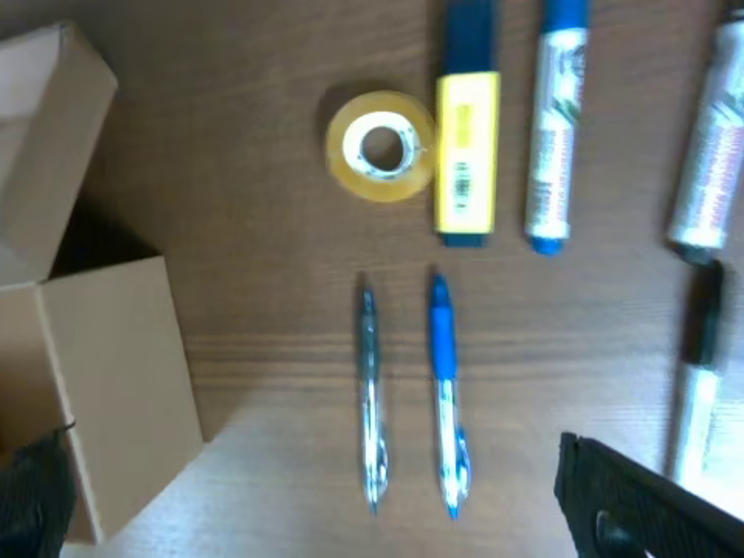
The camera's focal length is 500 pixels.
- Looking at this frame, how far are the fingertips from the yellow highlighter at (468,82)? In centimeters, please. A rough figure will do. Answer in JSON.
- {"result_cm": 20}
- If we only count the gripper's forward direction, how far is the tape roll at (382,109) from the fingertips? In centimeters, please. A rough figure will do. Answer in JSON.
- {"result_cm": 19}
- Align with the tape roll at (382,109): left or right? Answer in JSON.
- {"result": "right"}
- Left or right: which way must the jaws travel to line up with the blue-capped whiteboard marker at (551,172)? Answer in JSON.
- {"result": "right"}
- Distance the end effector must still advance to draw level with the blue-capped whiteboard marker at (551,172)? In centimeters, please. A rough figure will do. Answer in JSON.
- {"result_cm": 16}
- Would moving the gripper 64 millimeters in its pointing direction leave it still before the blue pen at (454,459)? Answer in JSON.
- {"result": true}
